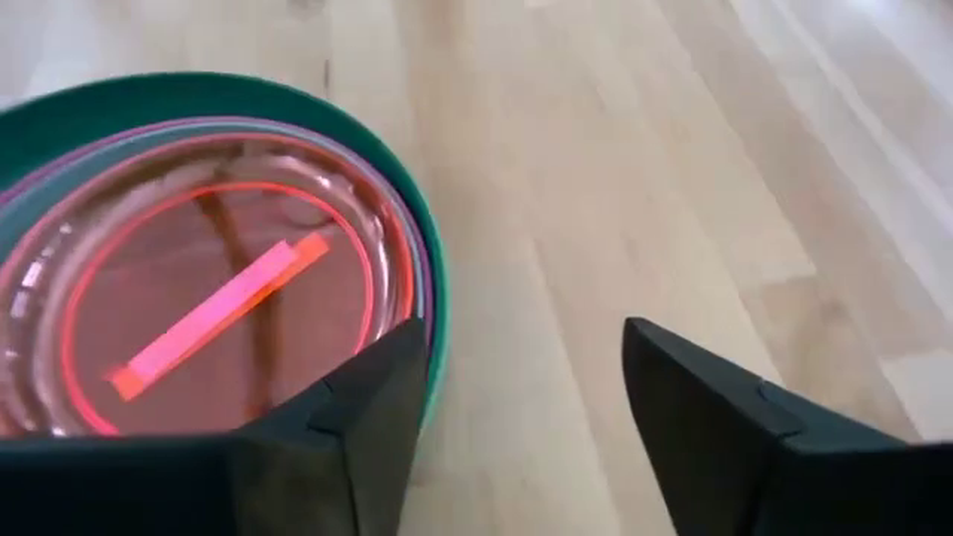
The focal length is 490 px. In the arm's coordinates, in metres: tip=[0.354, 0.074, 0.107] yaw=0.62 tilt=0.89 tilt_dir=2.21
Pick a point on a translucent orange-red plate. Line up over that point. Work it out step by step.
Translucent orange-red plate: pixel (209, 283)
Spot straight below the gripper: (511, 447)
Error right in the image ≈ -0.127 m
Error up in the image ≈ 0.059 m
Image right, in the arm's axes = (cos(yaw), sin(yaw)) = (cos(0.62), sin(0.62)) = (0.814, 0.581)
Image up, in the arm's axes = (-sin(yaw), cos(yaw)) = (-0.581, 0.814)
Move = error right * image right + error up * image up = -0.127 * (0.814, 0.581) + 0.059 * (-0.581, 0.814) = (-0.138, -0.026) m
Target = tip + move = (0.354, 0.074) + (-0.138, -0.026) = (0.216, 0.048) m
Distance to move = sqrt((-0.138)^2 + (-0.026)^2) = 0.140 m
Lined up to begin with (within 0.02 m)? 0.140 >= 0.02, so no
